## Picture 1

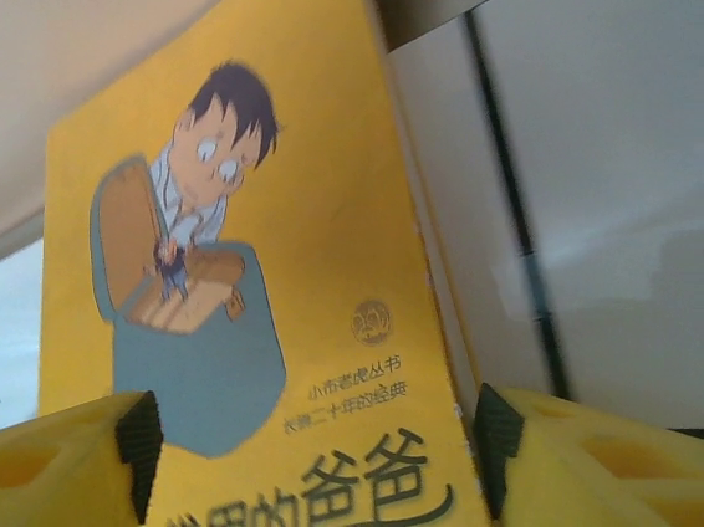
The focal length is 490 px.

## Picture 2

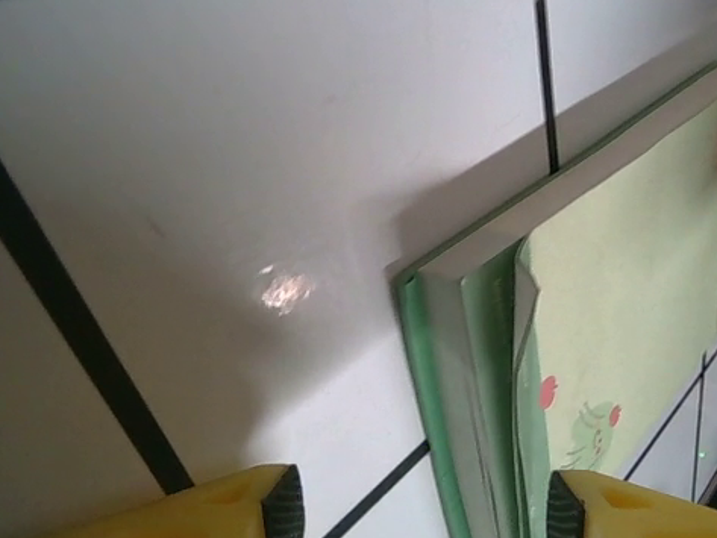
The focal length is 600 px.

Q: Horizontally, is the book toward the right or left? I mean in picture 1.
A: Left.
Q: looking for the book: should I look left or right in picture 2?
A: Right.
